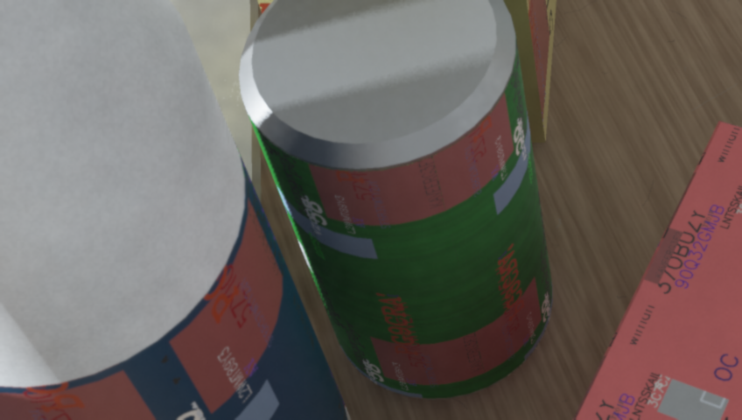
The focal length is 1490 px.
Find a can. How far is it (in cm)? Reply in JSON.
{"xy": [407, 182], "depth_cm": 33.7}
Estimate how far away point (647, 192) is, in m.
0.456
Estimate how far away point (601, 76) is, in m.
0.484
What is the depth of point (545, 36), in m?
0.470
